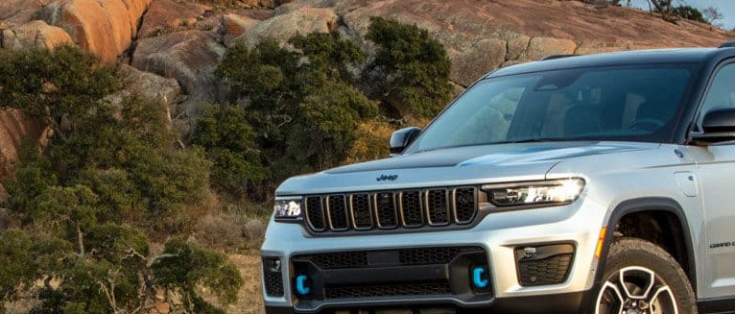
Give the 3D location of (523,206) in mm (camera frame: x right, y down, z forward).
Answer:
(734, 235, 7052)

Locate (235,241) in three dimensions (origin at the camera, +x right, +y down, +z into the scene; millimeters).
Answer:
(-3277, 2097, 37005)

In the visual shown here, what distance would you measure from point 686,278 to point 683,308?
0.15 meters

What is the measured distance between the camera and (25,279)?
2445cm

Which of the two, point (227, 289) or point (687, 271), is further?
point (227, 289)

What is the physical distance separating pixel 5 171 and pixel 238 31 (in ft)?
43.8

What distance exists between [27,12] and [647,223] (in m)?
45.9

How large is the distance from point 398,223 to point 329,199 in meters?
0.44

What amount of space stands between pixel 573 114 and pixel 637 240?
1.18 m

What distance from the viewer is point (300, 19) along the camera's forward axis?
50.6m

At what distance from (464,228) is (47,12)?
45.1 meters

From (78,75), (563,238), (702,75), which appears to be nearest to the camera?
(563,238)

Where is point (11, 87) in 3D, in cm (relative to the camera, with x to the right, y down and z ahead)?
(-1009, -196, 4212)

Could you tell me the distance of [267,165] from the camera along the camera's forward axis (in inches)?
1784

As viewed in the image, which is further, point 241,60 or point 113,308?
point 241,60

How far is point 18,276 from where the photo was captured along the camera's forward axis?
2436 centimetres

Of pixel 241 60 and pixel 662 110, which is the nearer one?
pixel 662 110

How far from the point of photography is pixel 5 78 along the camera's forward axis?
42029 millimetres

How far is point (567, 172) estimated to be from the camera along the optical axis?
713 centimetres

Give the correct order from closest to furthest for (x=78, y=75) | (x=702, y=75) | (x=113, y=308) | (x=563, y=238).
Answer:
(x=563, y=238)
(x=702, y=75)
(x=113, y=308)
(x=78, y=75)

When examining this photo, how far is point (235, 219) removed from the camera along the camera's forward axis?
3895 centimetres

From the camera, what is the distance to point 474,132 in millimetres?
8684

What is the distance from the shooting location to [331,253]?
24.0ft
